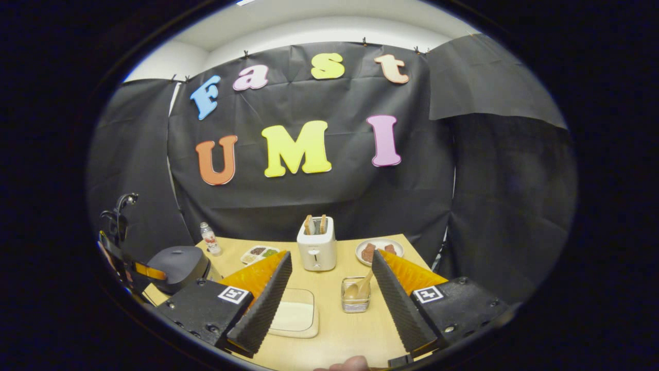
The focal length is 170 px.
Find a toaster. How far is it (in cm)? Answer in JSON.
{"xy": [316, 246], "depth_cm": 52.0}
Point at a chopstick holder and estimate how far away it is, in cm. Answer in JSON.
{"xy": [355, 296], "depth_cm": 33.4}
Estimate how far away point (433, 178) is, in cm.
85.5
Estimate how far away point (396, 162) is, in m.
0.851
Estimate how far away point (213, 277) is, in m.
0.345
